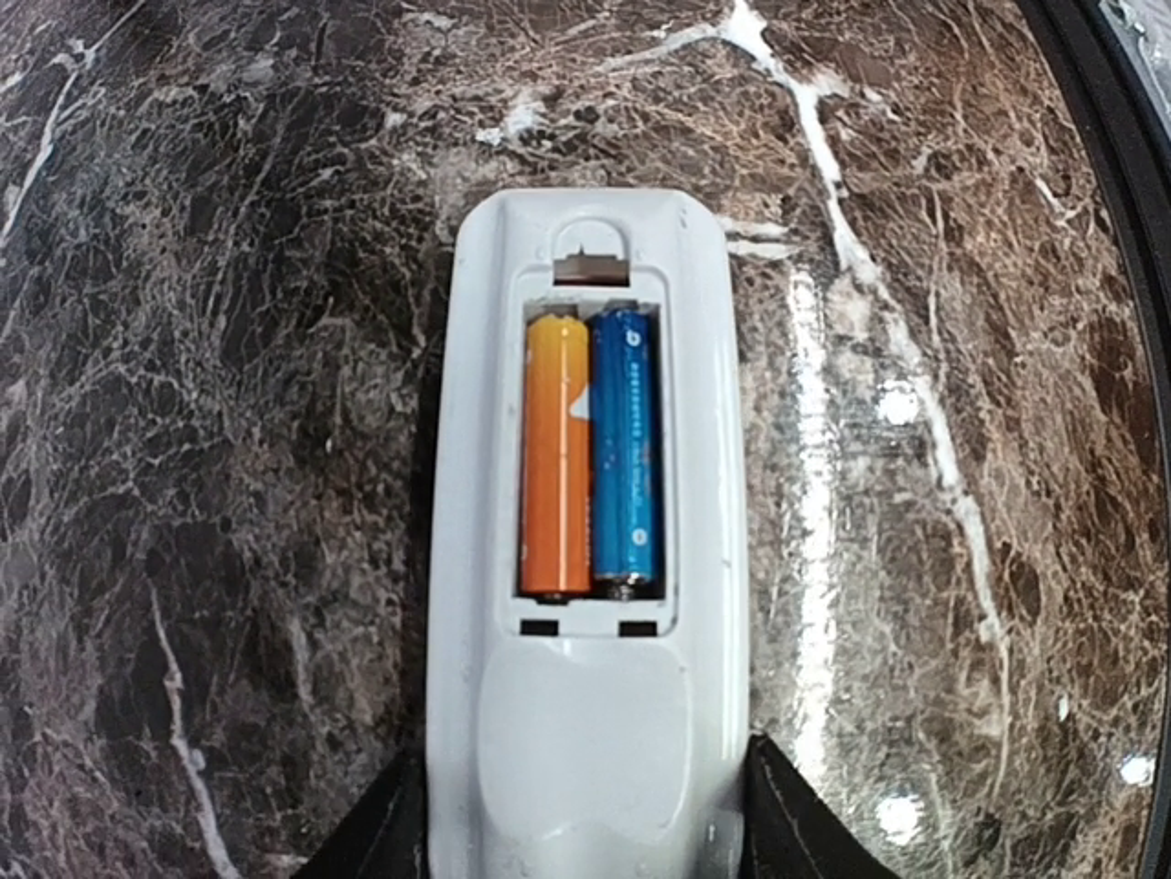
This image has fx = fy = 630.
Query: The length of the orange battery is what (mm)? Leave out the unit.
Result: 42
